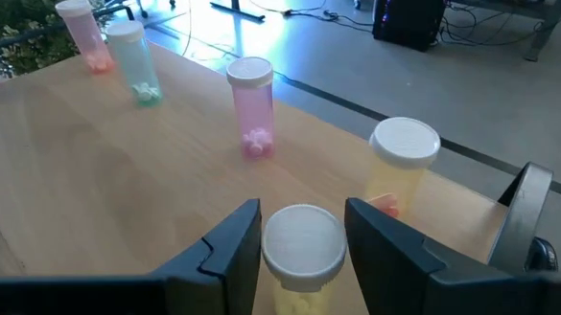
What's the range from the camera to the salmon-red bottle located at (86, 34) in feet? Round it.
Roughly 1 ft
What's the range from the camera to the spot at (165, 33) in feet? Round it.
Roughly 9 ft
What's the range from the camera to the spot at (369, 25) in feet? Round it.
Roughly 9 ft
What's the range from the camera to the spot at (497, 1) in feet? Round it.
Roughly 8 ft
What's the range from the camera to the spot at (84, 37) in feet? Round it.
Roughly 1 ft
